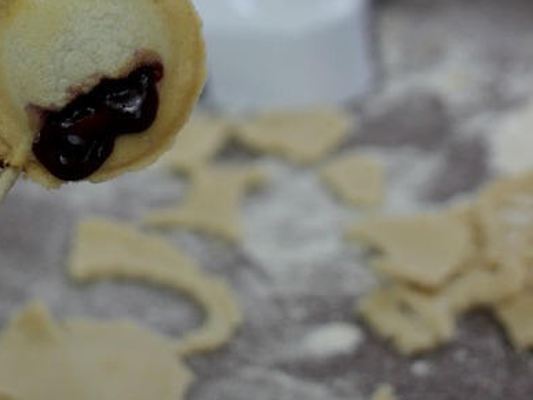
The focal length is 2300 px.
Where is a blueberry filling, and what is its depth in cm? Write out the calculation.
Position in the image: (98, 122)
Edge pixels: (44, 166), (161, 71)
Apparent size = √((161 − 44)² + (166 − 71)²) = 151 px
Physical size ≈ 3.8 cm
Distance from the camera = focal length × physical size / apparent size = 2300 × 3.8 / 151 = 57.9 cm
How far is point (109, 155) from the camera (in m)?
0.581
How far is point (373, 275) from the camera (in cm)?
75.1
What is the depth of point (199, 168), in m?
0.812
